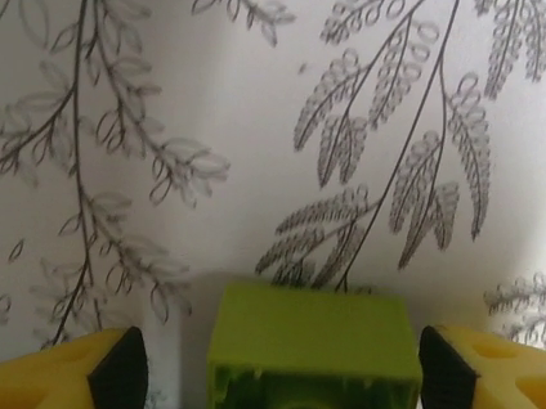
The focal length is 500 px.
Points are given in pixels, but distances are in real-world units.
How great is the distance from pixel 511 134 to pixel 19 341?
0.341ft

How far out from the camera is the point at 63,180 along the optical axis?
9.0cm

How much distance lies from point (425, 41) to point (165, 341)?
7.5 centimetres

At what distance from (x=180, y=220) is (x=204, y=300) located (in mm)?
18

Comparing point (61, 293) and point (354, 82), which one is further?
point (61, 293)

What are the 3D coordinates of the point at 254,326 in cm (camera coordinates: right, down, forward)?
(-0.3, 2.0, 8.3)

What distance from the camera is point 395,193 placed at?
0.282ft

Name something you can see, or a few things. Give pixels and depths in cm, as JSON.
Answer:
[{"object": "green lego", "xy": [313, 405], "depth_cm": 7.9}, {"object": "bench", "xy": [241, 52], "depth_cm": 7.7}]

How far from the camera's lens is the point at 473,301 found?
0.095 m

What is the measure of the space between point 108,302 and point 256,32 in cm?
6.0

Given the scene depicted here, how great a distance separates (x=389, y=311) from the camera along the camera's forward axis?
0.089 meters

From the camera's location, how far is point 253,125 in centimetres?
8.2

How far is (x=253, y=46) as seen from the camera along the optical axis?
3.02 inches

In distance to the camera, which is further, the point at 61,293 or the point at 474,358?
the point at 61,293

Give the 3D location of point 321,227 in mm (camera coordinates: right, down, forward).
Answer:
(9, 4, 90)

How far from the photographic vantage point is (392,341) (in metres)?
0.081

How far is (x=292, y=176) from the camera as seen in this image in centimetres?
8.6
